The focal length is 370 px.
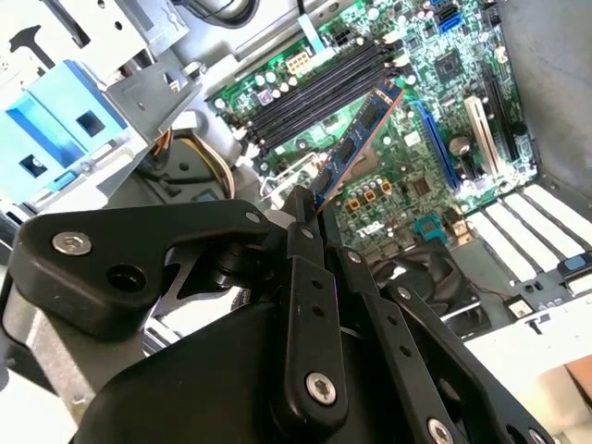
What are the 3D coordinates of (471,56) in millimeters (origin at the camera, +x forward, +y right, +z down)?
(315, 153, -143)

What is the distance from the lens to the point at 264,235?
108 millimetres

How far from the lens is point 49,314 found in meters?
0.067

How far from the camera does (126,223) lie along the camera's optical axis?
3.28 inches

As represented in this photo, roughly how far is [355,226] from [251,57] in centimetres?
19.7

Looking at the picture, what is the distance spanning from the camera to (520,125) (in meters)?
0.343

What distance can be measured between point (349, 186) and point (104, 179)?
231 mm

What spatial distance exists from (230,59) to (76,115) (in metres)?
0.169

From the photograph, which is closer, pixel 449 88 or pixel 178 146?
pixel 449 88

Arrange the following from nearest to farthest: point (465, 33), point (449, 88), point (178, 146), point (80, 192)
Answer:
point (80, 192) → point (465, 33) → point (449, 88) → point (178, 146)

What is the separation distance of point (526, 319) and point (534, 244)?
0.091 meters

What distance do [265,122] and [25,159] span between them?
0.191 meters

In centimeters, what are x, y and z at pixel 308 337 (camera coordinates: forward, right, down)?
(7.4, 0.3, 2.3)

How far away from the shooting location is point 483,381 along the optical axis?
0.283 ft

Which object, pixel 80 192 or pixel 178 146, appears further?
pixel 178 146

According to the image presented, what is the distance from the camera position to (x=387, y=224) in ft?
1.318

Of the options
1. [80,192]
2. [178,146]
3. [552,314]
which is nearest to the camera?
[80,192]

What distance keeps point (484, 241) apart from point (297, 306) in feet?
1.110

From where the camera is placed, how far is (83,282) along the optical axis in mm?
65

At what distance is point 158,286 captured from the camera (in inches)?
2.88

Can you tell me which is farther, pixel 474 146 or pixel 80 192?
pixel 474 146

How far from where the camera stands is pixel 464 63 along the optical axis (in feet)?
1.044

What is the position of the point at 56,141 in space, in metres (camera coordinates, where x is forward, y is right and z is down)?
(0.193, -0.127, -0.043)
